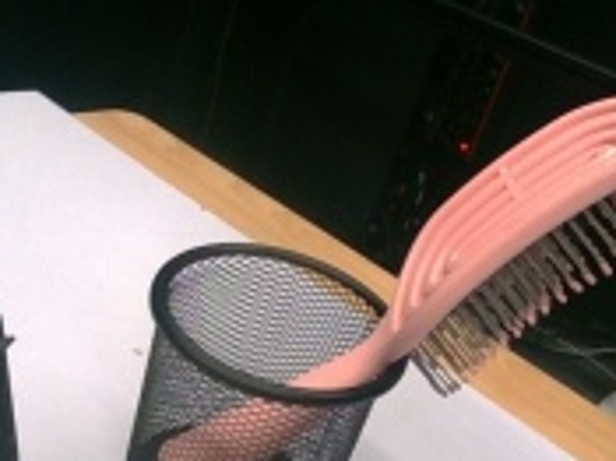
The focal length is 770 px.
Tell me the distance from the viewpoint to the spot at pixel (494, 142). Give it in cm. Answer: 206.5
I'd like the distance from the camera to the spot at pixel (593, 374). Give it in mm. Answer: 1922
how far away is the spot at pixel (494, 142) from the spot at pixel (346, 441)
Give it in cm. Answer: 189.4
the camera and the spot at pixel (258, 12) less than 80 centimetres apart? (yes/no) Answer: No
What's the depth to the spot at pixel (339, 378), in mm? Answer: 249
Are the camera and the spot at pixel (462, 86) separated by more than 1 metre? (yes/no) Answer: Yes
